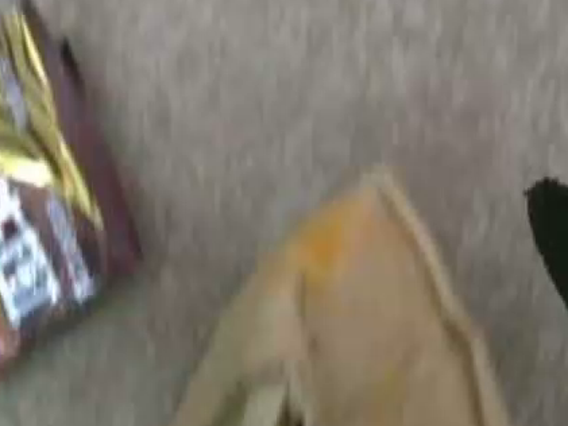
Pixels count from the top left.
The surface at (567, 233) closer than the surface at (182, 177)? True or false? -> True.
Estimate the distance from the camera to the surface at (382, 297). (in centimetres) -> 18.6
Estimate the camera's range to the surface at (151, 279). (in centimetres) -> 19.7
Distance of the surface at (312, 268) from the lens, in centimetres? -> 18.8
